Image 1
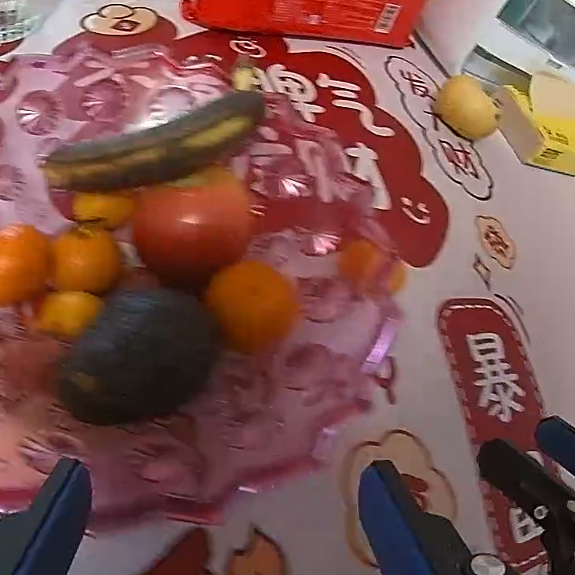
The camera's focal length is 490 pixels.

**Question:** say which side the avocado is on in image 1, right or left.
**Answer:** Left.

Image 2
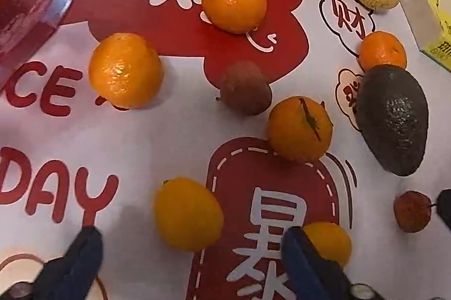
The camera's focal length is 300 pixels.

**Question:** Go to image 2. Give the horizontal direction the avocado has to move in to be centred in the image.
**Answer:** Left.

